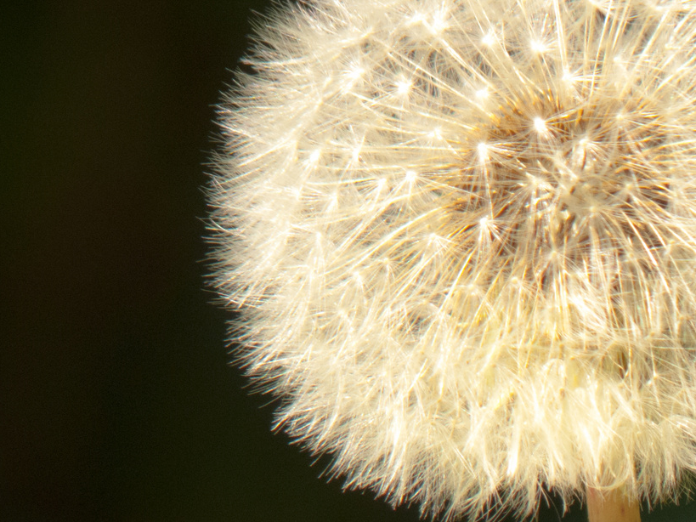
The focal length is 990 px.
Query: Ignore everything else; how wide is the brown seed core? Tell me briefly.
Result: 1.3cm wide.
